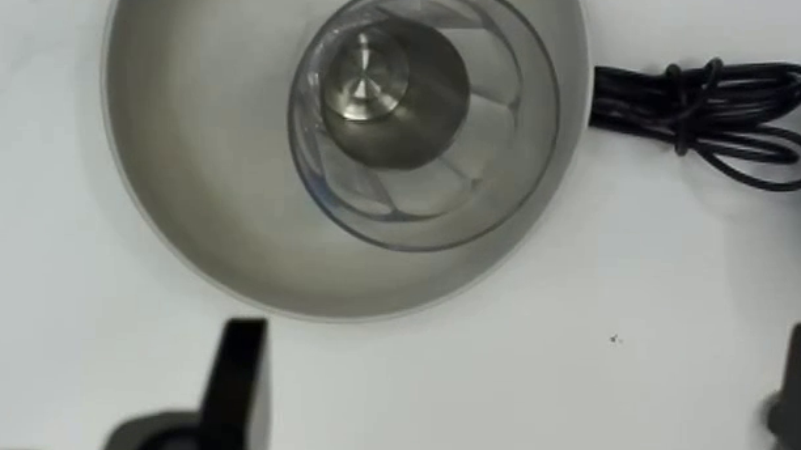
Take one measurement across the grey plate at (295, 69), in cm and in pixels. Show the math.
Physical span ≈ 22.1 cm
Edge pixels: (104, 69), (590, 69)
Span in pixels = 590 - 104 = 486 px
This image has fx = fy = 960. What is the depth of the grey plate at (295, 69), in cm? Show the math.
Depth = focal length × physical span / span in pixels = 960 × 22.1 / 486 = 43.7 cm
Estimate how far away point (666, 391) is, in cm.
55.4
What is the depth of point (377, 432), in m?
0.534
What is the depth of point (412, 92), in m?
0.399
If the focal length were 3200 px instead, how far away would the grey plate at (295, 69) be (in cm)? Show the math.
Depth = focal length × physical span / span in pixels = 3200 × 22.1 / 486 = 145.5 cm
